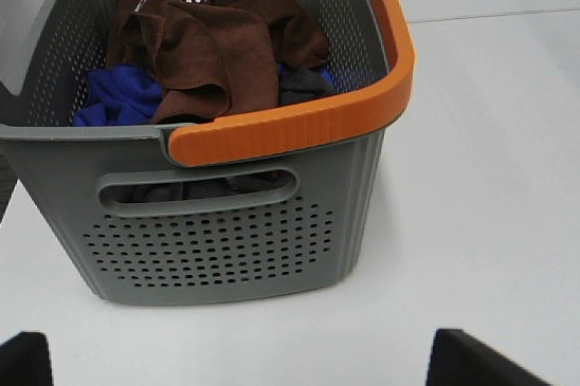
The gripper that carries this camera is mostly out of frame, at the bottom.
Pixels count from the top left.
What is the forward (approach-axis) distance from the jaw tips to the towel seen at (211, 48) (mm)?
381 mm more.
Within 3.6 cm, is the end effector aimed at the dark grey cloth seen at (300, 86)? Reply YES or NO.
NO
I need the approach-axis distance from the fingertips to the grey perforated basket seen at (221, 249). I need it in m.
Approx. 0.232 m.
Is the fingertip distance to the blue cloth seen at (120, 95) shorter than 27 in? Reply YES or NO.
YES
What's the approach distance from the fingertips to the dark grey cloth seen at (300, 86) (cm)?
The dark grey cloth seen at (300, 86) is 40.8 cm ahead.
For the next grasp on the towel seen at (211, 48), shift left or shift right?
For the towel seen at (211, 48), it's left.
